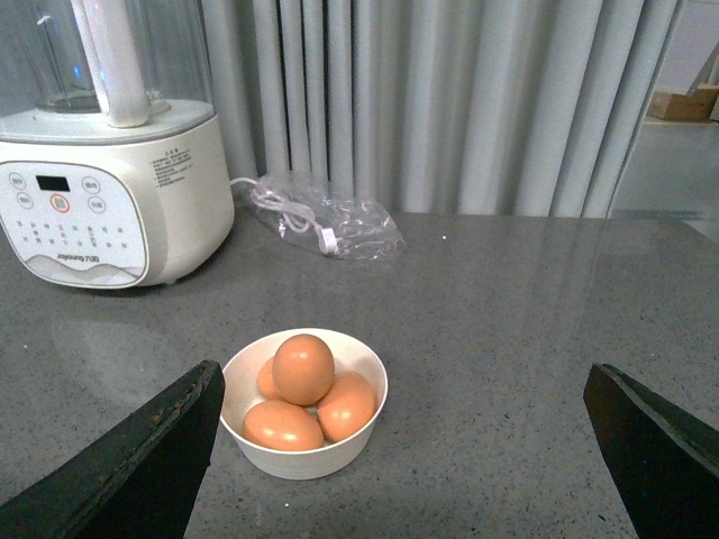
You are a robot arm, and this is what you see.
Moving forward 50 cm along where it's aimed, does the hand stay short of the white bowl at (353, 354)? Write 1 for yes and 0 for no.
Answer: 0
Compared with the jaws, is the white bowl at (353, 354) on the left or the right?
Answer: left
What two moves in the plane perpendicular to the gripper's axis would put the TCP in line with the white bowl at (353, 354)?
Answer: 1.4 cm to the left, 16.3 cm down
